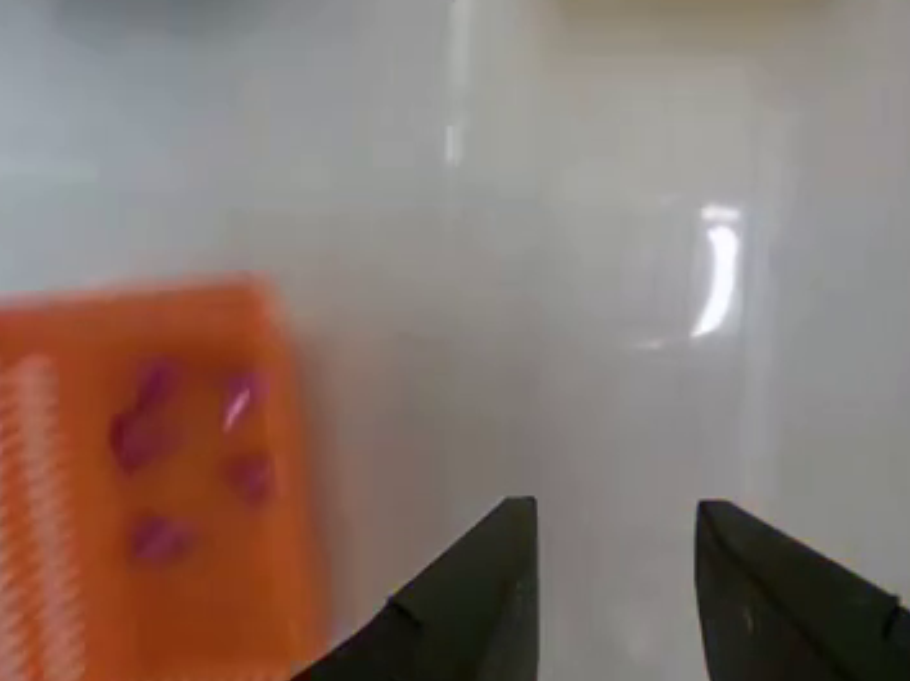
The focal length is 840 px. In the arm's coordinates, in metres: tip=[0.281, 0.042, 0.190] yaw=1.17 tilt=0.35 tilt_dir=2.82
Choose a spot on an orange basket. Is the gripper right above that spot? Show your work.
Orange basket: at (106, 404)
Where the gripper would land: (590, 443)
Error right in the picture ≈ -0.177 m
Error up in the picture ≈ 0.014 m
Picture right, in the arm's axes = (cos(yaw), sin(yaw)) = (cos(1.17), sin(1.17)) = (0.390, 0.921)
Picture up, in the arm's axes = (-sin(yaw), cos(yaw)) = (-0.921, 0.390)
Move = error right · picture right + error up · picture up = -0.177 · (0.390, 0.921) + 0.014 · (-0.921, 0.390) = (-0.082, -0.158) m
Target = tip + move = (0.281, 0.042) + (-0.082, -0.158) = (0.199, -0.116) m
Distance to move = √((-0.082)² + (-0.158)²) = 0.178 m
Lined up (within 0.02 m)? 0.178 ≥ 0.02, so no
